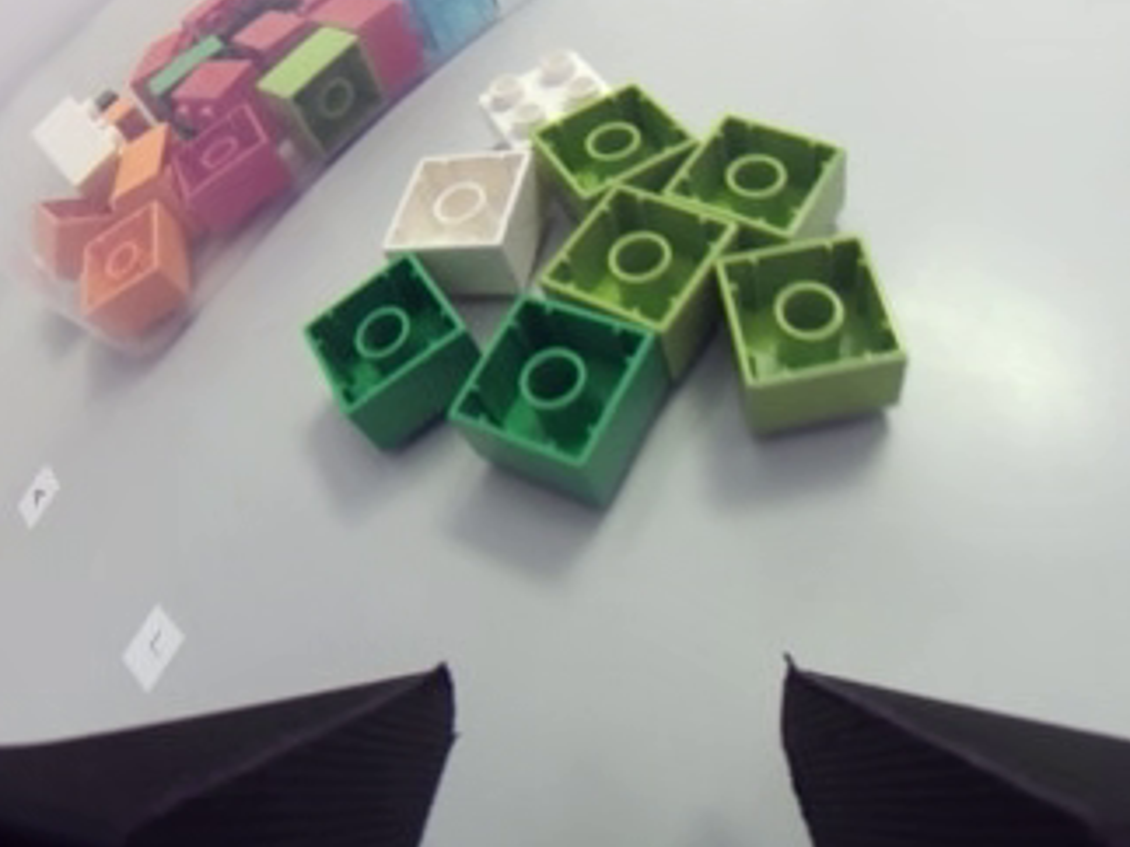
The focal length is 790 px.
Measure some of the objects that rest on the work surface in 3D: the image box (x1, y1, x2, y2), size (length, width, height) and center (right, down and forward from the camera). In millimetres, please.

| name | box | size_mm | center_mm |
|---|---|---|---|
| dark green toy block | [717, 238, 906, 434] | [37, 33, 23] | [50, -16, 156] |
| dark green toy block | [448, 298, 668, 504] | [38, 37, 23] | [0, -3, 164] |
| dark green toy block | [542, 186, 738, 378] | [35, 33, 22] | [19, -30, 174] |

